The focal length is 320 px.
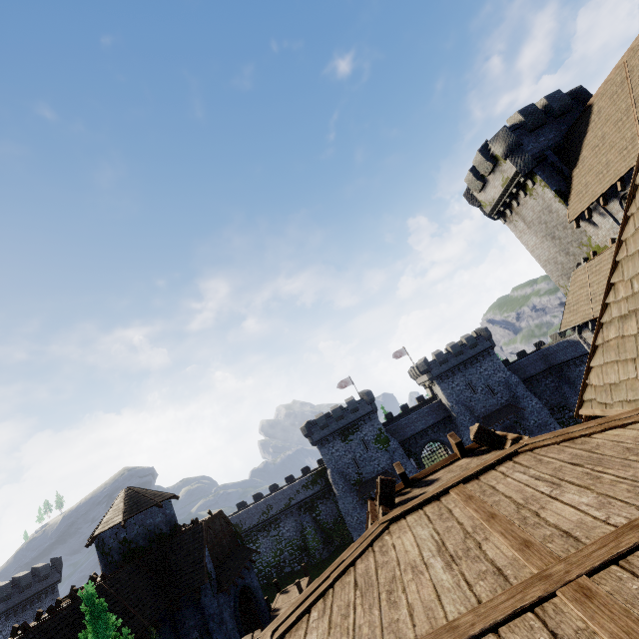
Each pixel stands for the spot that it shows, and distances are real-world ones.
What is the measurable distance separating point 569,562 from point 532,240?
29459 millimetres

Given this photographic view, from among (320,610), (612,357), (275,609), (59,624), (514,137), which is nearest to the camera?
(320,610)

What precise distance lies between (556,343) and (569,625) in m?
53.2

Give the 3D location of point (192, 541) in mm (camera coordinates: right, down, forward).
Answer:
(-9158, 15981, 22984)

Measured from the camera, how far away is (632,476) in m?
3.09

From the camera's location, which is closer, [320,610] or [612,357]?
[320,610]

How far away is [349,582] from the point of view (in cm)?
396

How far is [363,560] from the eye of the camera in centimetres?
433

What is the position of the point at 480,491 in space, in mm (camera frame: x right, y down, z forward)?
(2269, 2424, 4496)

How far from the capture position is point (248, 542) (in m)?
47.4

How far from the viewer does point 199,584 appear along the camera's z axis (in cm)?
2084

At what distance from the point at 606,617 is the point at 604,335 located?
15.5 feet

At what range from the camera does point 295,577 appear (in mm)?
42781

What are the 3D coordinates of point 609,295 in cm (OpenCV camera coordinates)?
(472, -40, 520)

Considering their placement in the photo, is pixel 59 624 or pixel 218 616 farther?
pixel 218 616

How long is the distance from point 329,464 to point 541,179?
41151mm

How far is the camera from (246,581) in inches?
977

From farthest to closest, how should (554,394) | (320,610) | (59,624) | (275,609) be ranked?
(554,394), (275,609), (59,624), (320,610)

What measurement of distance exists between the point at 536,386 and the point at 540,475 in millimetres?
52400

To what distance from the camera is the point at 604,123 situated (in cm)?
1872

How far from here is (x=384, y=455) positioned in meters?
45.3

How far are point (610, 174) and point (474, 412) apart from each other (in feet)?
115

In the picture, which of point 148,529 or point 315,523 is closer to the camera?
point 148,529
